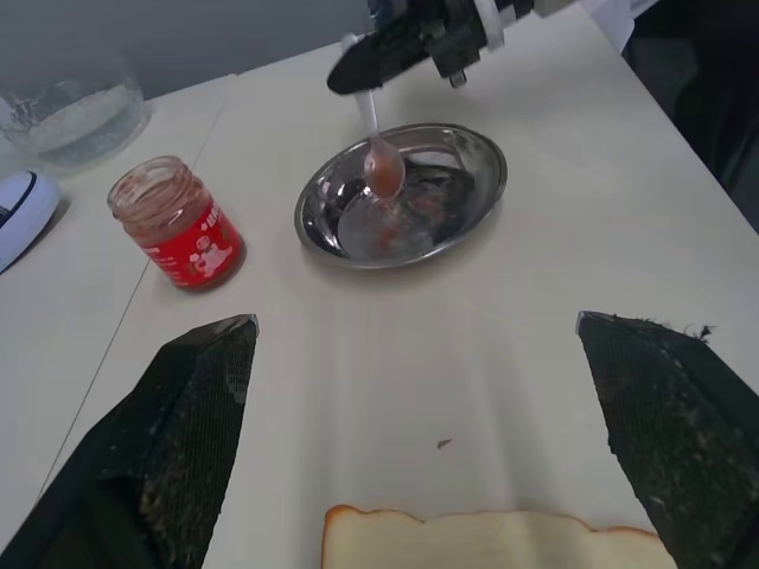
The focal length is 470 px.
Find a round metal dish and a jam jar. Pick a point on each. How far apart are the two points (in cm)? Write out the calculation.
Round metal dish: pixel (357, 230), depth ≈ 32.2 cm
Jam jar: pixel (167, 210), depth ≈ 28.4 cm
Difference across the image ≈ 11.4 cm
Depth difference = 32.2 - 28.4 = 3.8 cm
Total distance = sqrt(difference across the image^2 + depth difference^2) = sqrt(11.4^2 + 3.8^2) = 12.0 cm
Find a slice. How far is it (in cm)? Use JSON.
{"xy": [383, 538], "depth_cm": 18.9}
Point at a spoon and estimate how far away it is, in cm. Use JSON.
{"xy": [383, 165], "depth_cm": 31.7}
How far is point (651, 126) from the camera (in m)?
0.318
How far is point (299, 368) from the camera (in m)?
0.269
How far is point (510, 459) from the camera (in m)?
0.203
